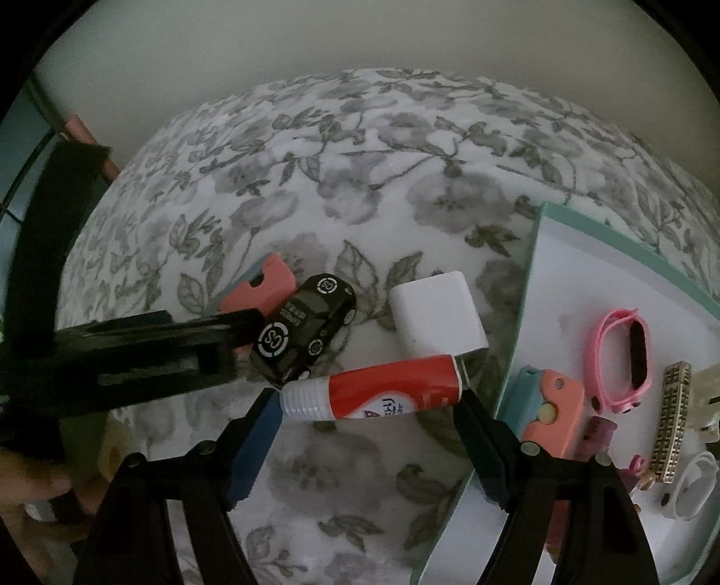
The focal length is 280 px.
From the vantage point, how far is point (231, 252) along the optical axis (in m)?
0.204

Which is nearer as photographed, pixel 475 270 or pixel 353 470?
pixel 353 470

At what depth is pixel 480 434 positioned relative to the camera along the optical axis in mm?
83

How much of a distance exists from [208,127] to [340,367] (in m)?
0.478

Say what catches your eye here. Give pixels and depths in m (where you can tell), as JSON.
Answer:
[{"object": "black toy car", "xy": [302, 335], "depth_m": 0.140}, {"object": "white charger", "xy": [437, 320], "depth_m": 0.127}, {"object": "pink band", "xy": [623, 356]}, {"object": "red glue tube", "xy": [383, 394], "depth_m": 0.103}, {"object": "floral cloth", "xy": [360, 180], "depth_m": 0.201}, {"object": "metal clip", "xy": [673, 428]}]

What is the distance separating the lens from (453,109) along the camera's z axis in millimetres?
225

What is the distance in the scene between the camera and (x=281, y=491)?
0.439 feet

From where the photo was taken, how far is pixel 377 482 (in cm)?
12.8

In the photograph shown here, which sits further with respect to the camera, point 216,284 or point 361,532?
point 216,284

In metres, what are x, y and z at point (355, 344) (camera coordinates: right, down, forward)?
(-0.005, 0.015, 0.158)

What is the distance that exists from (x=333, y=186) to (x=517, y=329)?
17.3cm

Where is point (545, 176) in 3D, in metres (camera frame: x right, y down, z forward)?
(0.149, -0.116, 0.172)

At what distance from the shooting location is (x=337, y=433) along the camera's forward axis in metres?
0.142

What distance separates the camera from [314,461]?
138 mm

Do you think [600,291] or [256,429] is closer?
[256,429]

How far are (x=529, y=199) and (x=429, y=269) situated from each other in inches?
3.92

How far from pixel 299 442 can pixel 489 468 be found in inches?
4.24

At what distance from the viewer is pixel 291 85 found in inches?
13.06
